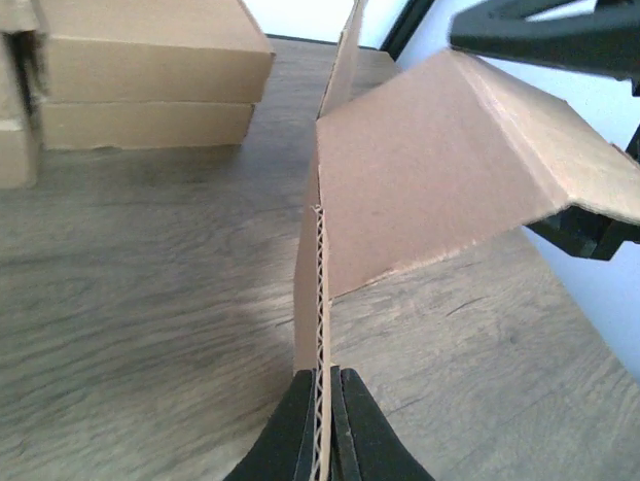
Please verify whether the lens is less than 10 cm from the spot at pixel (130, 272).
No
For this image, is the camera closer to the spot at pixel (54, 53) or not, when compared with the spot at pixel (568, 435)?
Yes
Of the two, the spot at pixel (21, 95) and the spot at pixel (512, 271), which is closest to the camera?
spot at pixel (21, 95)
How far off is the spot at pixel (308, 68) from whoever took this picture in cm? Digits only.
57.8
